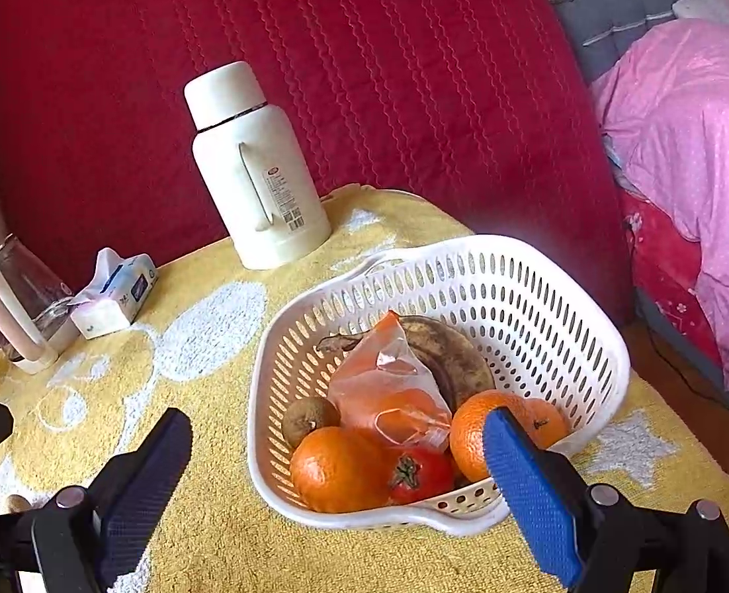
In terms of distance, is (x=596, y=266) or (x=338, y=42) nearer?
(x=338, y=42)

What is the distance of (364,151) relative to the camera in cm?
95.5

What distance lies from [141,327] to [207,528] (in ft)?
1.08

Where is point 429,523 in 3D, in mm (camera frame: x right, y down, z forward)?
(21, 70, 112)

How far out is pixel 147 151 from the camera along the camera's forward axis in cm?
90.2

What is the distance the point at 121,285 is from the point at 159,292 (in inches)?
2.51

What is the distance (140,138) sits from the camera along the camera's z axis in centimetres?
88.8

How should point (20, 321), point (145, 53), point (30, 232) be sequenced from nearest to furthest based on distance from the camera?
point (20, 321)
point (145, 53)
point (30, 232)

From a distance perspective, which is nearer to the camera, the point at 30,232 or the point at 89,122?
the point at 89,122

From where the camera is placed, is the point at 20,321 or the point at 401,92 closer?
the point at 20,321

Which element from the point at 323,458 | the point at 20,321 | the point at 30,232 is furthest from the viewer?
the point at 30,232

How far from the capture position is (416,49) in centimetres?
88.7

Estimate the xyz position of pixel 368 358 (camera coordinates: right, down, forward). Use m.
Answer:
(0.002, 0.031, 0.200)

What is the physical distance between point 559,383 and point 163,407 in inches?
11.93

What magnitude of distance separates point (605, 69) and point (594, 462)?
1.45 m

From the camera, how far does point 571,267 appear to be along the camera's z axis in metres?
1.06

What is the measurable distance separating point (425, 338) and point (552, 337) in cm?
7.4

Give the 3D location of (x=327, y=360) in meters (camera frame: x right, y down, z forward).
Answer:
(-0.023, 0.040, 0.253)

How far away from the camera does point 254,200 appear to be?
417 mm

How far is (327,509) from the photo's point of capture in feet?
0.47

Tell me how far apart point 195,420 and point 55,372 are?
0.32m

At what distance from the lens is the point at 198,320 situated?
0.41 meters

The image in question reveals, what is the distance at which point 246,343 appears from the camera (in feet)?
1.17
